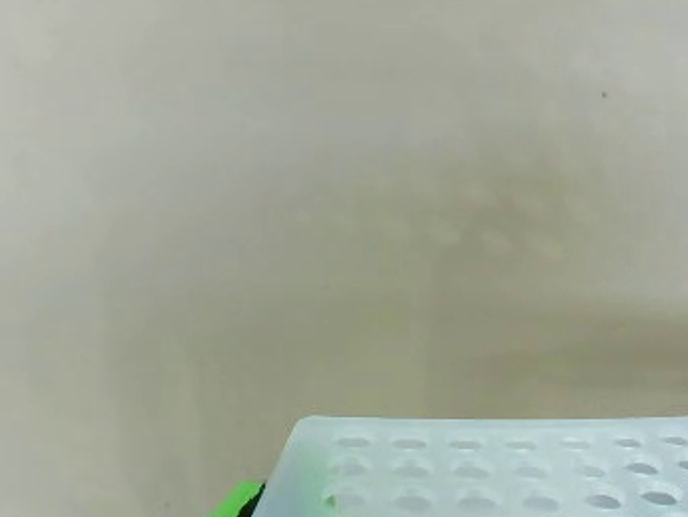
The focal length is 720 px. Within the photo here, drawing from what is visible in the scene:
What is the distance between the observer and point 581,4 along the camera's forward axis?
0.504 ft

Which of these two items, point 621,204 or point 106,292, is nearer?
point 621,204

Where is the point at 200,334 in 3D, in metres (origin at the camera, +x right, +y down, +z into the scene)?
(-0.039, 0.021, 0.192)

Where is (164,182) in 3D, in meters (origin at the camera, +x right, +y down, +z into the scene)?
(-0.046, -0.020, 0.183)

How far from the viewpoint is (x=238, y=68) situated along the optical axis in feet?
0.563

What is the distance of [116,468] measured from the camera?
0.686 feet

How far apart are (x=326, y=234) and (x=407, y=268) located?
0.022 meters

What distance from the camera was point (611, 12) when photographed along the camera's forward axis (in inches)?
6.01

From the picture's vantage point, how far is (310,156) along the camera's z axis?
6.87 inches

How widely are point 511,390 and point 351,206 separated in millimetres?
62

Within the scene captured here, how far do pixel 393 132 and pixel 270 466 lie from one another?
98 mm

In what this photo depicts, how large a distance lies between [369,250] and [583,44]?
71mm

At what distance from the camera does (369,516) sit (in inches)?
4.53

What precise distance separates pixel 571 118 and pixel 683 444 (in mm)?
76

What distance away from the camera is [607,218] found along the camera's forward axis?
0.542 ft

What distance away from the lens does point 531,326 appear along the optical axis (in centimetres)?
17.5

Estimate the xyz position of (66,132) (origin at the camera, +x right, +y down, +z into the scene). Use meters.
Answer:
(-0.075, -0.035, 0.184)

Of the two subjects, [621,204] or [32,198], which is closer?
[621,204]

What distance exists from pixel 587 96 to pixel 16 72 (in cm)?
14.9

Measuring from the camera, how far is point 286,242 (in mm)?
181

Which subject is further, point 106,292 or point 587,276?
point 106,292
